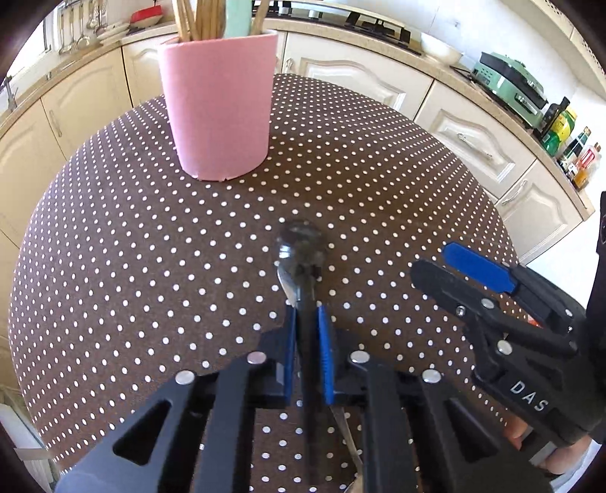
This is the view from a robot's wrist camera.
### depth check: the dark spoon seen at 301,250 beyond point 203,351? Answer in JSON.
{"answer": true}

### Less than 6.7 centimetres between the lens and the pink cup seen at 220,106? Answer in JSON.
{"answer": false}

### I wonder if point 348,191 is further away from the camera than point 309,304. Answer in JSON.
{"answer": true}

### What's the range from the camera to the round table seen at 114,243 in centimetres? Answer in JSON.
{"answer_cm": 12.5}

